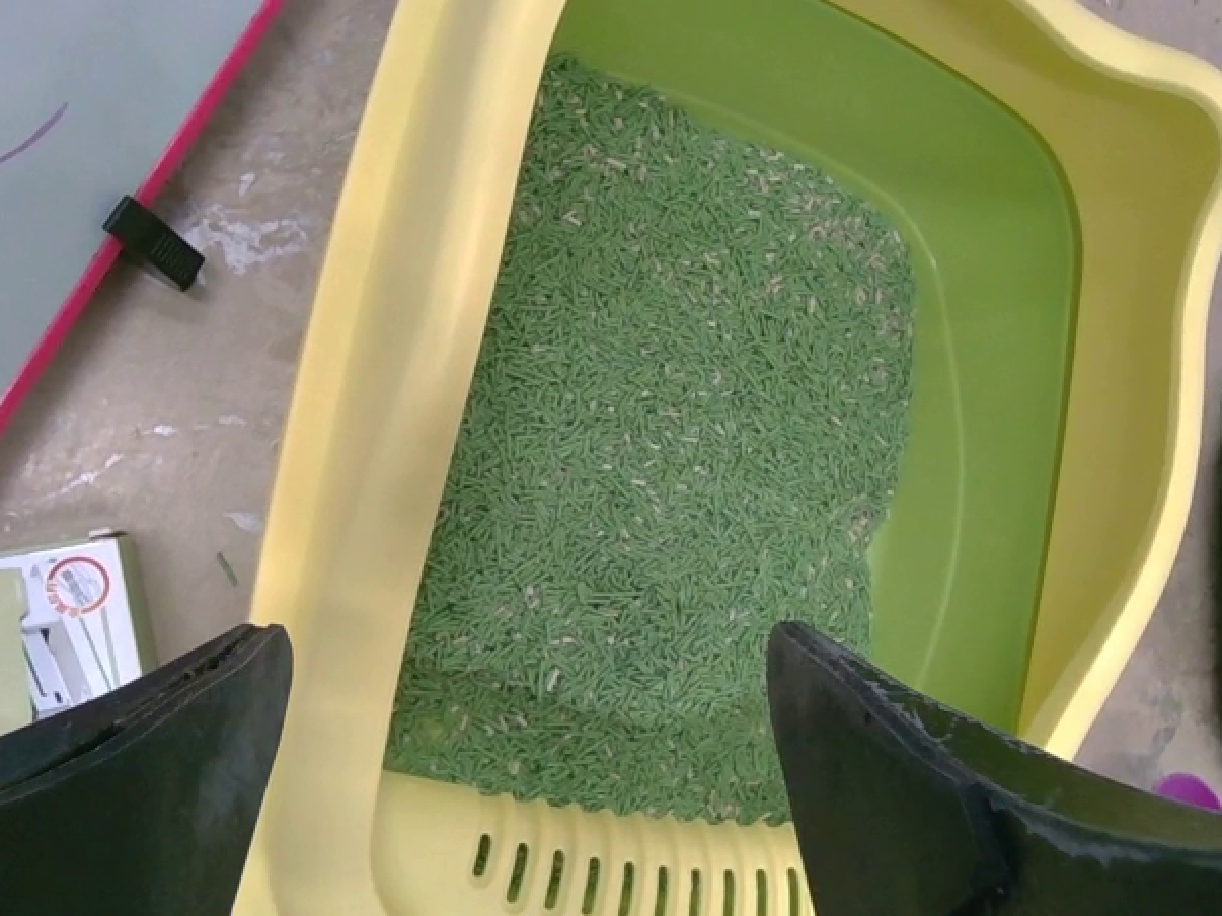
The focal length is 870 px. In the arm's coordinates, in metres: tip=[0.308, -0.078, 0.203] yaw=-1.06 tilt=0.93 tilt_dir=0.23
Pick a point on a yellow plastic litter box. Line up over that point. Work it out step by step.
Yellow plastic litter box: at (1042, 140)
Going straight down, the gripper lands at: (373, 584)
Gap right in the picture ≈ 0.234 m
Gap up in the picture ≈ 0.167 m
Picture right, in the arm's axes = (cos(yaw), sin(yaw)) = (cos(-1.06), sin(-1.06)) = (0.489, -0.872)
Picture up, in the arm's axes = (-sin(yaw), cos(yaw)) = (0.872, 0.489)
Move = gap right × picture right + gap up × picture up = 0.234 × (0.489, -0.872) + 0.167 × (0.872, 0.489) = (0.260, -0.122) m
Target = tip + move = (0.308, -0.078) + (0.260, -0.122) = (0.568, -0.200) m
Length of the move = √(0.260² + (-0.122)²) = 0.287 m
Lined up before moving (within 0.02 m)? 0.287 ≥ 0.02, so no
